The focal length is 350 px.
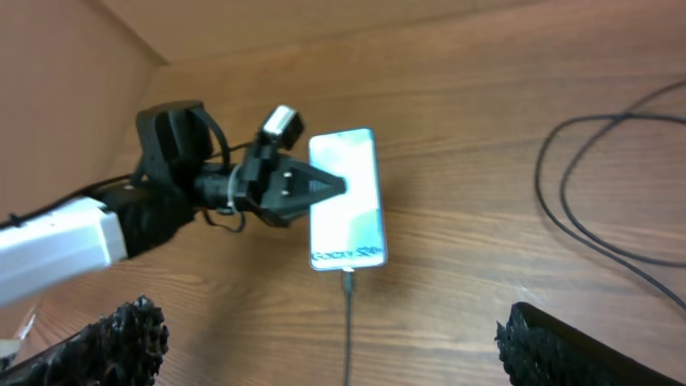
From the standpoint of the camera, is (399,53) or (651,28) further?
(399,53)

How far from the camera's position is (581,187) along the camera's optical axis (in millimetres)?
429

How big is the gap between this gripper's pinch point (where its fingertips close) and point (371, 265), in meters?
0.253

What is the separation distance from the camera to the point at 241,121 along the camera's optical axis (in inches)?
29.48

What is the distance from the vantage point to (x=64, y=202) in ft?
1.082

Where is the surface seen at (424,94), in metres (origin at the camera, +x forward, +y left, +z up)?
(0.580, -0.142, 0.161)

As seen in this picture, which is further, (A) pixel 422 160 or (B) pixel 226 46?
(B) pixel 226 46

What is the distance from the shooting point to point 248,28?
0.782 meters

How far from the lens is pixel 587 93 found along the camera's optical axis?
0.470 meters

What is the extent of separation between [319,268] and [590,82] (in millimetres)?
448

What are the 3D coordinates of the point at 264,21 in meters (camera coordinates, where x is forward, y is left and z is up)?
(0.754, 0.165, 0.368)

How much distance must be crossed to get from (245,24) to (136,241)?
2.007ft

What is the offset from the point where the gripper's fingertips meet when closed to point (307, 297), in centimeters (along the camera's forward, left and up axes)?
(43.0, 4.9, -12.6)

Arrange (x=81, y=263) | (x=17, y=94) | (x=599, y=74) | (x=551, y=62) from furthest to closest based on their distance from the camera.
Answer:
(x=17, y=94)
(x=551, y=62)
(x=599, y=74)
(x=81, y=263)

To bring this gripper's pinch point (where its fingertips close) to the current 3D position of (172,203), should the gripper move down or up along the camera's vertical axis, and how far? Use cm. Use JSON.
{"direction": "up", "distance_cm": 2.2}

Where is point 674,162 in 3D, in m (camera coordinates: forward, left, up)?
(0.400, -0.388, 0.033)

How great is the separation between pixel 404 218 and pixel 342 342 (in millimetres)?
194

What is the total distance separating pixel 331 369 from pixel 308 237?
196mm

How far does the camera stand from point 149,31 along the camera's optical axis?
0.879 metres

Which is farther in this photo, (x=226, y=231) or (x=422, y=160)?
(x=226, y=231)

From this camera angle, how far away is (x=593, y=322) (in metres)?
0.373

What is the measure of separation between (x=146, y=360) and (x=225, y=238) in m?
0.578

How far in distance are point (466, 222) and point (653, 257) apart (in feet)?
0.644

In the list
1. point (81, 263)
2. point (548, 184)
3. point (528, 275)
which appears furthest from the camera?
point (548, 184)

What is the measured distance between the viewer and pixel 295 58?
0.759 meters

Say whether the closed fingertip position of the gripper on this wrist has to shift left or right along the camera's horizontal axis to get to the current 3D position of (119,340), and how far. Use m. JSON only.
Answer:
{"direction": "left", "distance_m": 0.047}

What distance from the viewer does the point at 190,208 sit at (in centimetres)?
37.8
